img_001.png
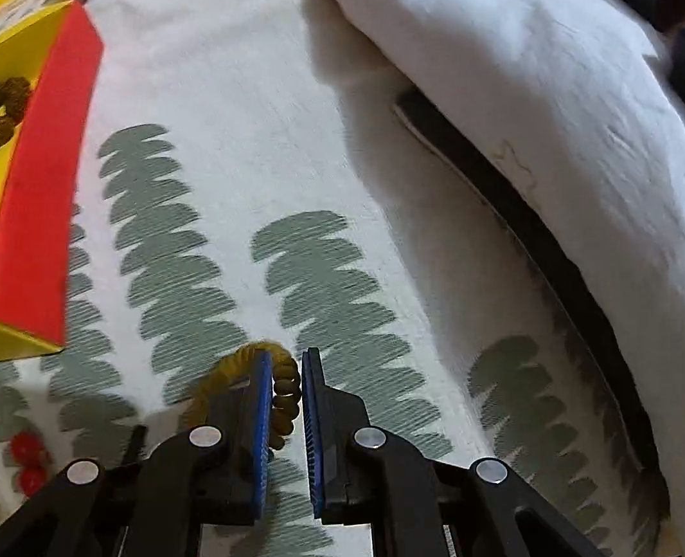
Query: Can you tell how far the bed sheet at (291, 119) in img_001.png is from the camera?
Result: ~8.3 in.
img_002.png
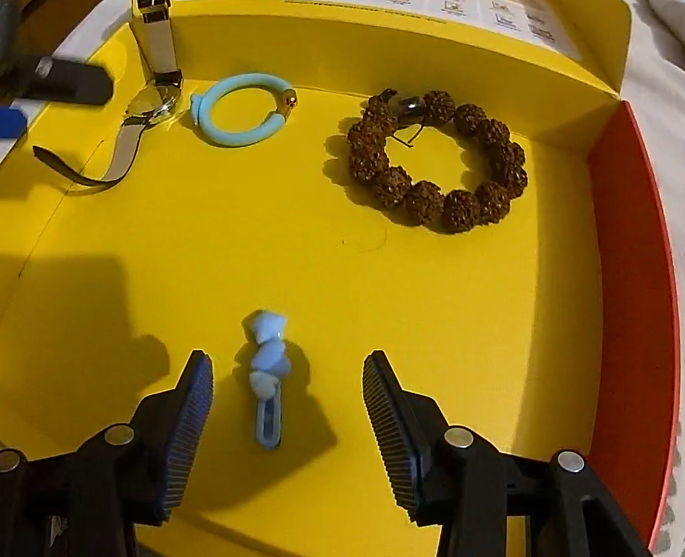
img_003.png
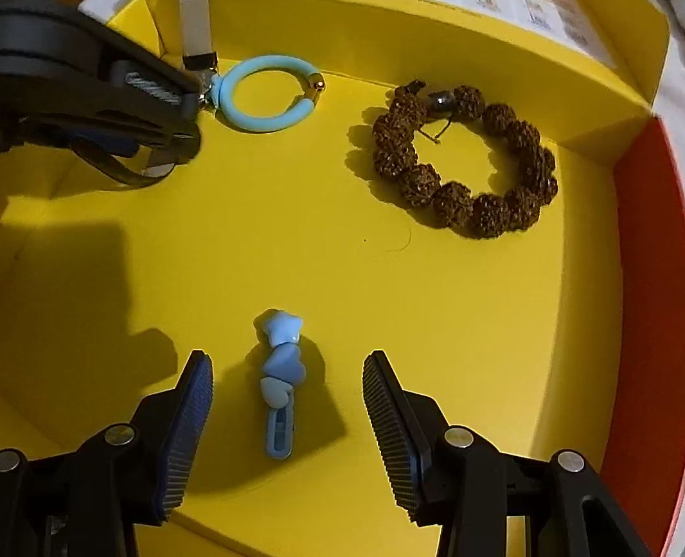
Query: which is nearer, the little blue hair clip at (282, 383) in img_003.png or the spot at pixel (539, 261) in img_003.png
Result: The little blue hair clip at (282, 383) in img_003.png.
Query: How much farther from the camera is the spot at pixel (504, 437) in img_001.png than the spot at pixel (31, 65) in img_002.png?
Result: 3.3 in.
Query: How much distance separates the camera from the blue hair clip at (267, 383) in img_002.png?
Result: ~5.7 in.
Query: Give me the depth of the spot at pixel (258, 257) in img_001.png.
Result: ~7.2 in.
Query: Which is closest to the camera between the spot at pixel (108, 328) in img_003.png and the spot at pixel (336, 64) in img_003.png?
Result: The spot at pixel (108, 328) in img_003.png.
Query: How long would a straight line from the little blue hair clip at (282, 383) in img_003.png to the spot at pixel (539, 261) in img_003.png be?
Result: ~5.1 in.
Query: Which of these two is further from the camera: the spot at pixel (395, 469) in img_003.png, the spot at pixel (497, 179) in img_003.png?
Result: The spot at pixel (497, 179) in img_003.png.
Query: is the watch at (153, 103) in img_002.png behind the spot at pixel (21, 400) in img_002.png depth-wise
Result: Yes.
